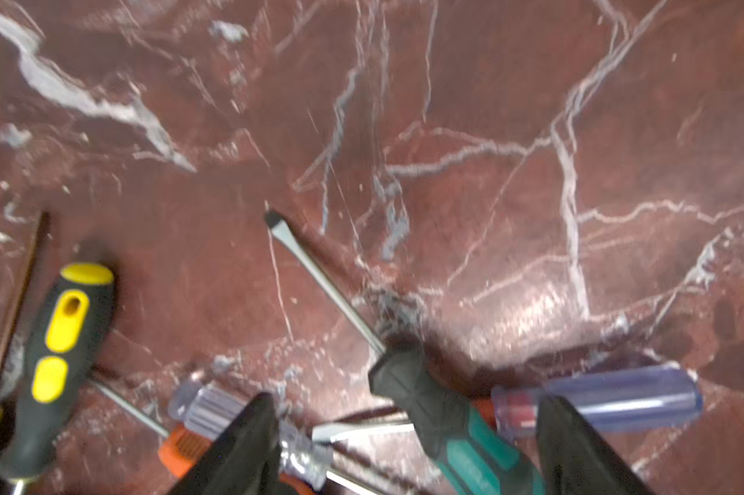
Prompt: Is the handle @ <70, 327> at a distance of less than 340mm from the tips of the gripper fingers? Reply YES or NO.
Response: YES.

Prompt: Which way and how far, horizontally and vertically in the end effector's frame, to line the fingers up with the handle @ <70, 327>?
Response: 138mm to the left, 31mm down.

